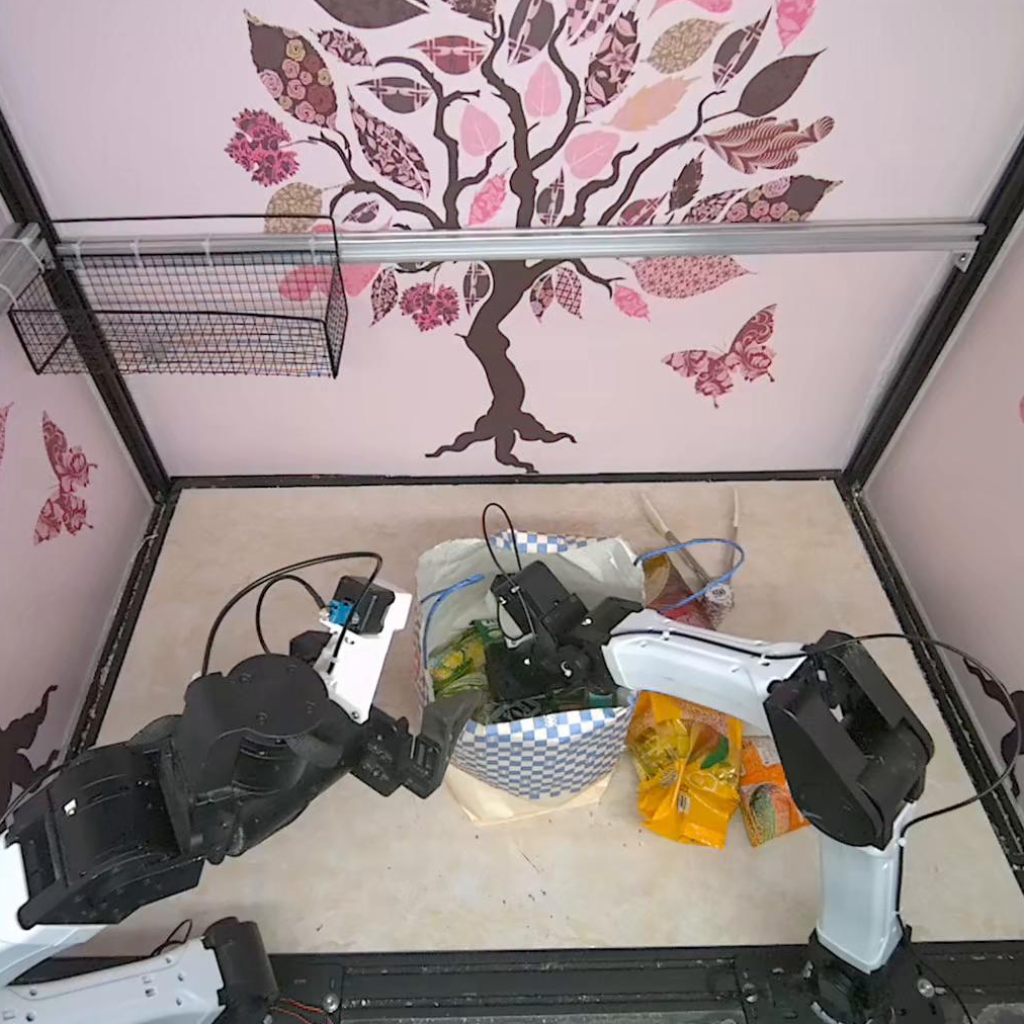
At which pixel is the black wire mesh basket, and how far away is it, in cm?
(200, 289), 95.7 cm
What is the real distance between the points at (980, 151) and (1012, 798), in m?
0.80
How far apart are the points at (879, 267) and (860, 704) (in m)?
0.73
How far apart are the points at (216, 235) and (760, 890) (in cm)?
102.8
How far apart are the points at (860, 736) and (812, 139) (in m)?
0.71
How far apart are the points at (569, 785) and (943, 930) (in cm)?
43.8
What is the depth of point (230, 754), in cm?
38.2
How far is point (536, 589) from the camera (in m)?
0.75
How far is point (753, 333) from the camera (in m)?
1.09
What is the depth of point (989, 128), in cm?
87.0
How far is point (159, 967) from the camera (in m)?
0.61
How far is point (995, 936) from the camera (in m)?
0.80
